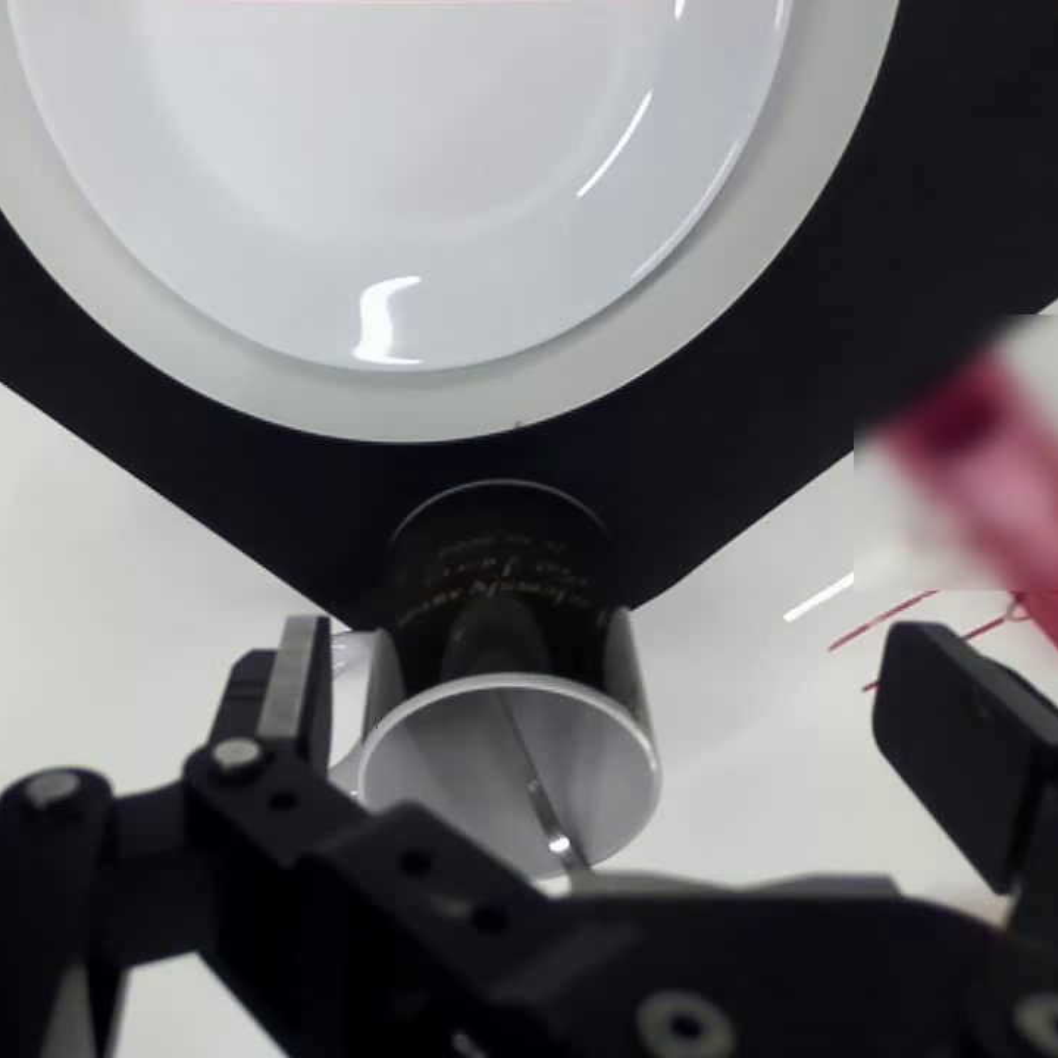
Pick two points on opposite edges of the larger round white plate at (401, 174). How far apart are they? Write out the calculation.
Actual size ≈ 17.8 cm
Edge pixels: (80, 185), (719, 185)
Size in pixels = 719 - 80 = 639 px
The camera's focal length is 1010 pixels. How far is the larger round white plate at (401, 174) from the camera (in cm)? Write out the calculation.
Distance from the camera = focal length · actual size / size in pixels = 1010 · 17.8 / 639 = 28.1 cm
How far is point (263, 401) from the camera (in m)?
0.315
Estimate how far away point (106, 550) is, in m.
0.378
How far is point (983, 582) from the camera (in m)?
0.372
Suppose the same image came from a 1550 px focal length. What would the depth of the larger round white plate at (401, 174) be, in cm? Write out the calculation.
Distance from the camera = focal length · actual size / size in pixels = 1550 · 17.8 / 639 = 43.2 cm
